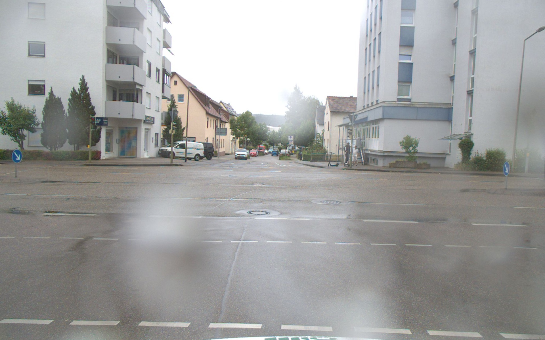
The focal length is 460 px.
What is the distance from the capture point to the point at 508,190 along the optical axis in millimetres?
19503

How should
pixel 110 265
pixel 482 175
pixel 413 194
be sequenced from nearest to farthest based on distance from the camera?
pixel 110 265 → pixel 413 194 → pixel 482 175

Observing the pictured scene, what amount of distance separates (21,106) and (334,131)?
49090 millimetres

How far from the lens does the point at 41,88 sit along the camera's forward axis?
37.4 metres

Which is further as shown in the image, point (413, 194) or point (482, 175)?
point (482, 175)

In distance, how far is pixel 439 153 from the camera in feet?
123

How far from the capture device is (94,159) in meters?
34.2

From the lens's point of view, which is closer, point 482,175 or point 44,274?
point 44,274

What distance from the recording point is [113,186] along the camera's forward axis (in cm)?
1913

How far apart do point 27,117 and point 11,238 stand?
26.3 m

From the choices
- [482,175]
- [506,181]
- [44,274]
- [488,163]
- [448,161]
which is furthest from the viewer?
[448,161]

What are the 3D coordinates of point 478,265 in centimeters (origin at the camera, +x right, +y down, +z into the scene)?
(321, 150, 730)

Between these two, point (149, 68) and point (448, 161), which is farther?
point (149, 68)

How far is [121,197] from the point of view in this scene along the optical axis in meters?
16.1

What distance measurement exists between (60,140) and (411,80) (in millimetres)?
27088

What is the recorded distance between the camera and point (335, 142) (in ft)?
245

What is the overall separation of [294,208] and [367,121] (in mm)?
32504

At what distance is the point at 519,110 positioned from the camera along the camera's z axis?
32.0 m

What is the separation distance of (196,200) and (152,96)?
30029 millimetres

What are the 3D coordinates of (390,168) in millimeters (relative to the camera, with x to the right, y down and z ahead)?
(8223, 85, 33172)

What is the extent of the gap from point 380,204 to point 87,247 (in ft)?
33.2

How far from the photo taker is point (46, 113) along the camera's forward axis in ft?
105

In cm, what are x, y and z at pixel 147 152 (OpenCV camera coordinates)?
(-1225, -135, 4341)
